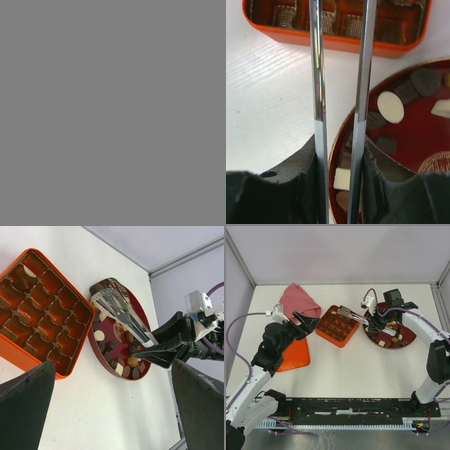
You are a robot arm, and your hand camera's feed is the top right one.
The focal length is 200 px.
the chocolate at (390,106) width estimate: 28 millimeters.
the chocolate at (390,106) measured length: 40 millimeters.
